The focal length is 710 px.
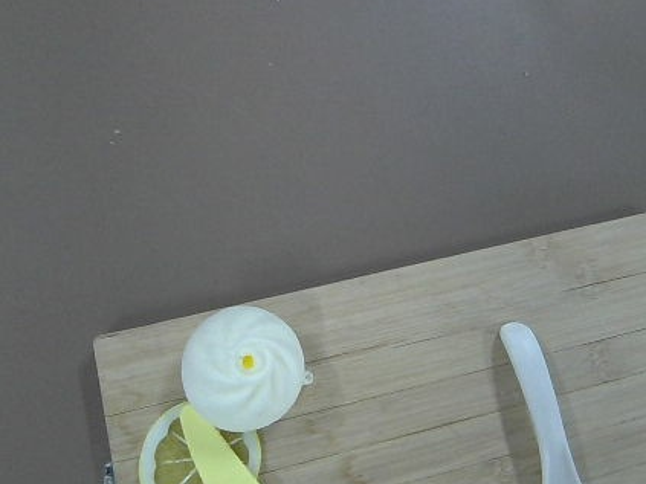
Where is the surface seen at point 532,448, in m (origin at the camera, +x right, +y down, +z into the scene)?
(0.110, 0.108, 0.372)

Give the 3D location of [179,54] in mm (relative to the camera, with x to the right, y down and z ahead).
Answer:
(-85, -111, 419)

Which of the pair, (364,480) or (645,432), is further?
(645,432)

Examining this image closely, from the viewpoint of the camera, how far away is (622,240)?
1.335ft

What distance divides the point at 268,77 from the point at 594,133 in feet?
0.67

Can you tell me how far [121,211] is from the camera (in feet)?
1.28

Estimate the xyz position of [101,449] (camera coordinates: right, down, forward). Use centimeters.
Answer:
(-11.2, 10.5, 36.0)

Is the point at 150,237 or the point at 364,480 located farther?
the point at 150,237

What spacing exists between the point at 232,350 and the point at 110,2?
0.756ft

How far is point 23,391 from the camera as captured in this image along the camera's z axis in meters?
0.36

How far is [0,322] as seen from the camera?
370mm

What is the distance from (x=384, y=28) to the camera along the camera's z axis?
1.438 feet

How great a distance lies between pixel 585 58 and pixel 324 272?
22.0cm

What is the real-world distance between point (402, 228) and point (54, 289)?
19.3 centimetres

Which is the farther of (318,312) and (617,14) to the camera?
(617,14)

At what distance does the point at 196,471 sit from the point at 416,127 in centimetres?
22.9

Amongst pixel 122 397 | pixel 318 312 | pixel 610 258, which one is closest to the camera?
pixel 122 397

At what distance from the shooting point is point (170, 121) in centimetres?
40.8

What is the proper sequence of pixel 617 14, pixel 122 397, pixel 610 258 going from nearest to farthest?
pixel 122 397
pixel 610 258
pixel 617 14

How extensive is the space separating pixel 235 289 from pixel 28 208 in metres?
0.12

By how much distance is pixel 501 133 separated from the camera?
430 mm

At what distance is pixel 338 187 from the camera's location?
0.41 metres

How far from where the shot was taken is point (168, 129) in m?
0.41
